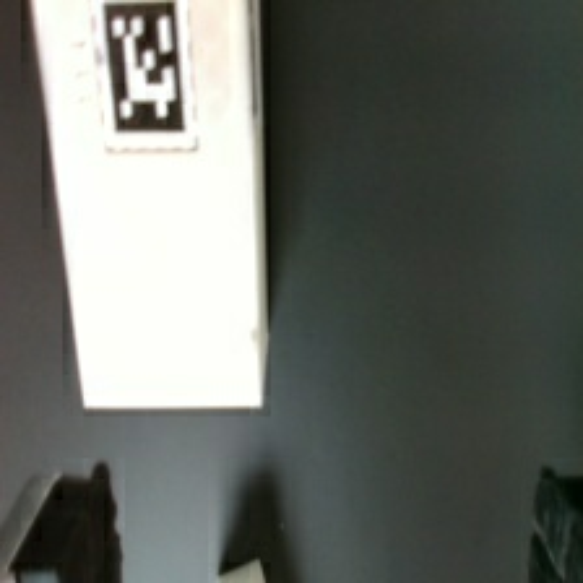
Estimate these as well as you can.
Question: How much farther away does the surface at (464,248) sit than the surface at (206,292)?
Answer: 0.030 meters

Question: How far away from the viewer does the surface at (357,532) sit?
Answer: 0.184 meters

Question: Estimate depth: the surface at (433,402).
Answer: 0.171 meters

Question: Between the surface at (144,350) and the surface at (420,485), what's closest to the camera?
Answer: the surface at (144,350)

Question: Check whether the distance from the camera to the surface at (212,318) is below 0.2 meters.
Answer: yes

